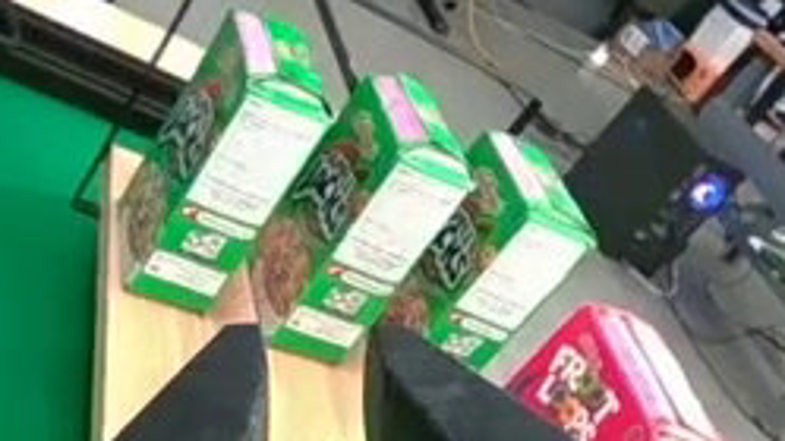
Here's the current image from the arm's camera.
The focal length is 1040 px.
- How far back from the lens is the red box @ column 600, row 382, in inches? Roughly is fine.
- It's roughly 15in from the lens.
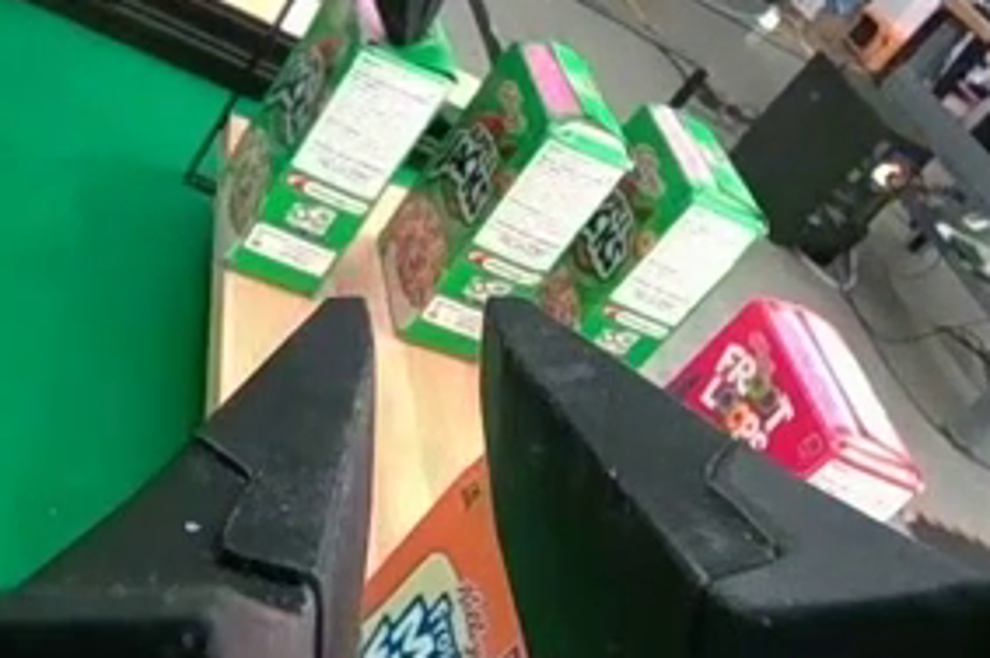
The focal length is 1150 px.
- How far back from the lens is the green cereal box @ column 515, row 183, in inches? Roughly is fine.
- It's roughly 18in from the lens.
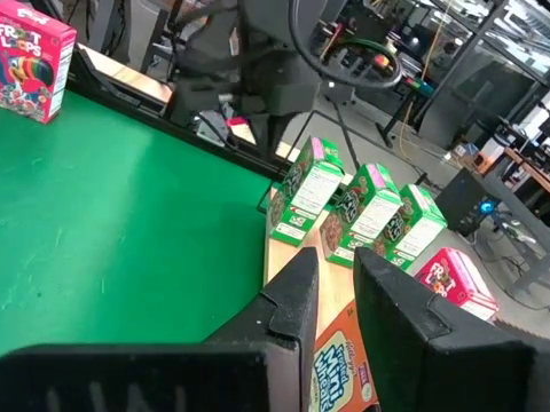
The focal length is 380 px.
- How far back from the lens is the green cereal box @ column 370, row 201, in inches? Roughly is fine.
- It's roughly 18in from the lens.
